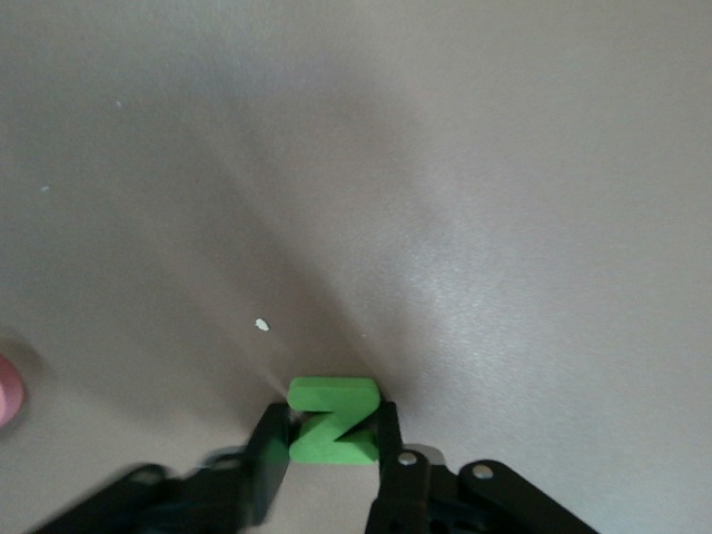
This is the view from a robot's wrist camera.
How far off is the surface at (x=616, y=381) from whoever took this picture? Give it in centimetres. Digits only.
15.9

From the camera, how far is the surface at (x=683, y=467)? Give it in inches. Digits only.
6.6

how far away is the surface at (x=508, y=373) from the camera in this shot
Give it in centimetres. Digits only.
15.6

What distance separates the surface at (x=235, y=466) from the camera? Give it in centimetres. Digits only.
11.4

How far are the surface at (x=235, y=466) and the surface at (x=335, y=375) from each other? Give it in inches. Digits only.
1.9

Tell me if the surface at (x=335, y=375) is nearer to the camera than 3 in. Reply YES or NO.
NO

